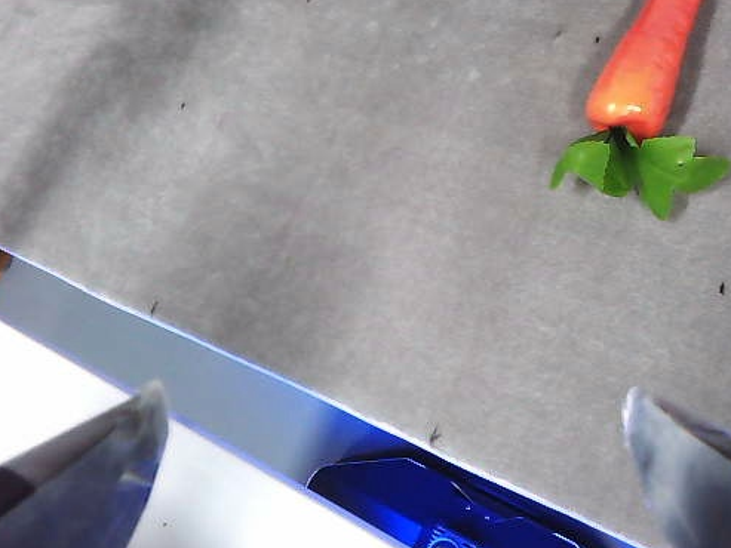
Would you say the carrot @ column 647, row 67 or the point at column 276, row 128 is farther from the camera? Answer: the point at column 276, row 128
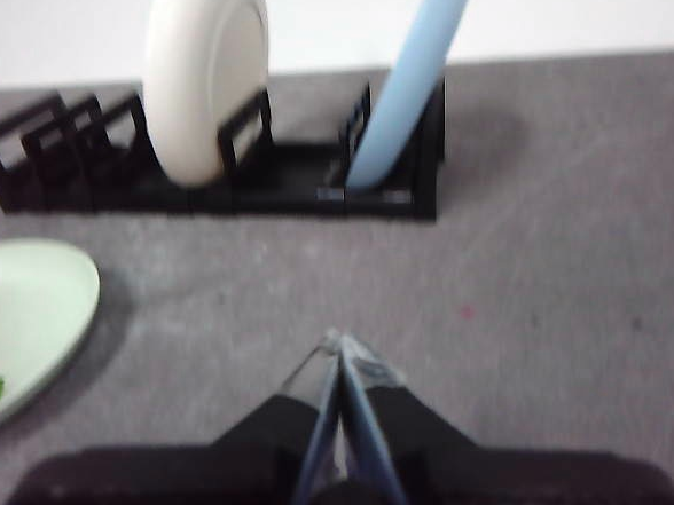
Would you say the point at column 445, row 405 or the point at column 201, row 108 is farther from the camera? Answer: the point at column 201, row 108
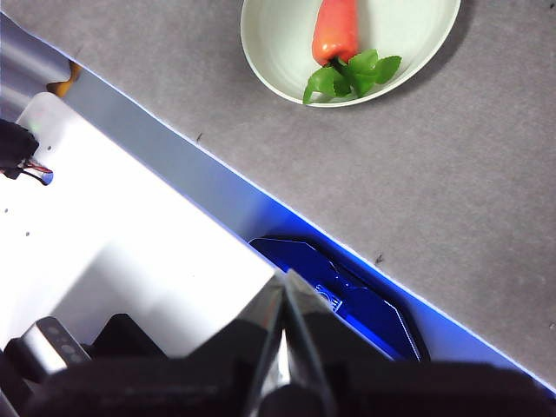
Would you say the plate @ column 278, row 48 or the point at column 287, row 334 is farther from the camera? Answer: the plate @ column 278, row 48
